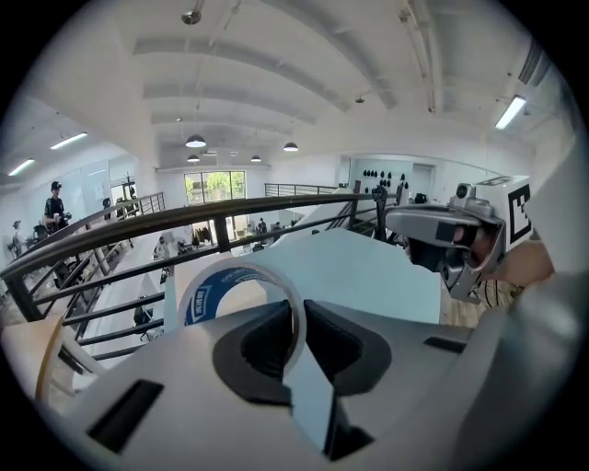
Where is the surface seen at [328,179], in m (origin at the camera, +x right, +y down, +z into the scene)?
(1.282, -2.131, 5.095)

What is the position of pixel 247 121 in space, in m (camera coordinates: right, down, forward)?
(-1.781, -4.210, 4.176)

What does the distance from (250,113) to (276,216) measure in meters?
5.215

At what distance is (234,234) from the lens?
792.1cm

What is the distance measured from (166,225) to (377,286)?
2.973 feet

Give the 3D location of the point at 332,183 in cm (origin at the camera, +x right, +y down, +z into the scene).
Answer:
(143.7, -195.6, 501.8)

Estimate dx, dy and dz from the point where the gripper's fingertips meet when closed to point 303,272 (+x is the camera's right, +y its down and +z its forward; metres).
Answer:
(0.026, 0.106, 0.456)

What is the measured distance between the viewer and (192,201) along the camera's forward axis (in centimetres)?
575.7

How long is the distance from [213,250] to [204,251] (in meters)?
0.042

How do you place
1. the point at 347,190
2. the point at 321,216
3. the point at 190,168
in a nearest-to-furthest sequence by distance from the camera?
the point at 321,216
the point at 347,190
the point at 190,168

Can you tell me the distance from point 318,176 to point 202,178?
17.581 feet

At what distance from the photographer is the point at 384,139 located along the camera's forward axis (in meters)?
3.227

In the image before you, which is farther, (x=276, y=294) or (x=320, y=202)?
(x=320, y=202)

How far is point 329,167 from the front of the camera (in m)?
4.911

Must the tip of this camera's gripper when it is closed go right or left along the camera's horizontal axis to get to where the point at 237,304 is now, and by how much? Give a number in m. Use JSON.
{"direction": "left", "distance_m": 0.156}

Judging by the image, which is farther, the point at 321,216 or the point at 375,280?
the point at 321,216

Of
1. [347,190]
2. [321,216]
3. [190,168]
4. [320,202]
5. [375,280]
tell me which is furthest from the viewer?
[190,168]

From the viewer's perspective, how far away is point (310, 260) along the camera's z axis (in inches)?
25.77

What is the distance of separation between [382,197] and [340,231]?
2.285 ft

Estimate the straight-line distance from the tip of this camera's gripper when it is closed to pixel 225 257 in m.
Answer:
0.526

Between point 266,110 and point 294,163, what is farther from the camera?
point 294,163

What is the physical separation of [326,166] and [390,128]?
2585 millimetres

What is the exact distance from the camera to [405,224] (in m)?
0.123

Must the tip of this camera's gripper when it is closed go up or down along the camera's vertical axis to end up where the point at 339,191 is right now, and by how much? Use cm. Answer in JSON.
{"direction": "up", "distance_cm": 131.7}

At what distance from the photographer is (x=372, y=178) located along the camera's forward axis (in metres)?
5.355

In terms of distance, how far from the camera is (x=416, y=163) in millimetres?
4089

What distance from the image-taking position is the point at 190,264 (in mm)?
463
